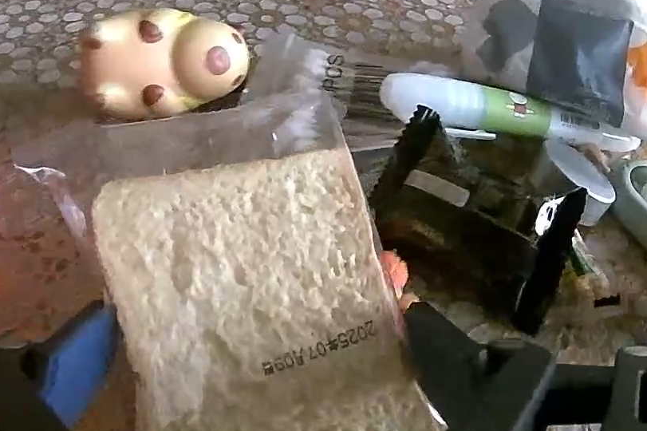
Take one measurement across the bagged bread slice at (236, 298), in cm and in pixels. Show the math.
Actual size: about 7.1 cm
Endpoints: (125, 343), (379, 241)
Apparent size = sqrt((379 - 125)^2 + (343 - 241)^2) = 274 px
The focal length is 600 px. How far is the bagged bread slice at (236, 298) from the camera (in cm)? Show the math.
Distance = focal length * actual size / apparent size = 600 * 7.1 / 274 = 15.5 cm
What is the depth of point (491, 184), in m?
0.20
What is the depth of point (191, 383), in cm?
13.6
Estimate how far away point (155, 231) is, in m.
0.15
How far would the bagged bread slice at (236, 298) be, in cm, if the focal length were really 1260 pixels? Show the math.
Distance = focal length * actual size / apparent size = 1260 * 7.1 / 274 = 32.6 cm
